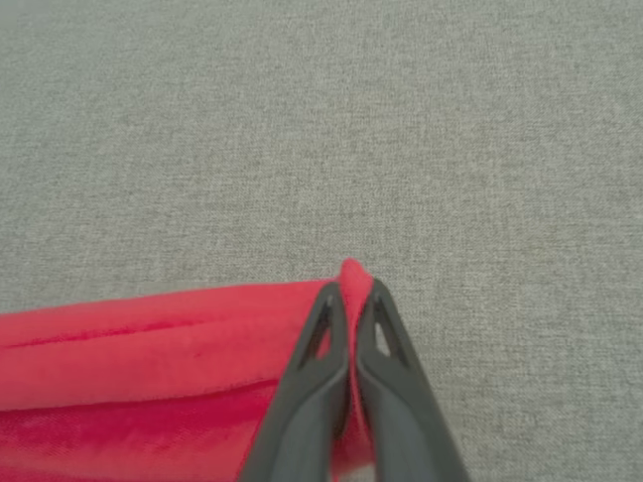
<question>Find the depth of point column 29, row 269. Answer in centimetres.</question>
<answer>21.1 centimeters.</answer>
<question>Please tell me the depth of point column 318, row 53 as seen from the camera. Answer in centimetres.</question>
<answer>24.7 centimeters.</answer>
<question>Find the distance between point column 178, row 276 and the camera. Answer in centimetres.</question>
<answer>19.6 centimeters.</answer>
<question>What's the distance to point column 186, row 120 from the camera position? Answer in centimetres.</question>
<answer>23.7 centimeters.</answer>
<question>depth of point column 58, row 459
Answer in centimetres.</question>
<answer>16.0 centimeters.</answer>
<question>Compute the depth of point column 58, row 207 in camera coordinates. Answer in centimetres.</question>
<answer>22.5 centimeters.</answer>
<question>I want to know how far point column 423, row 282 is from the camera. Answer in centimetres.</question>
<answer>17.7 centimeters.</answer>
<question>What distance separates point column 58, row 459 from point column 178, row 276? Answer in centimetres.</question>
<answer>7.5 centimeters.</answer>
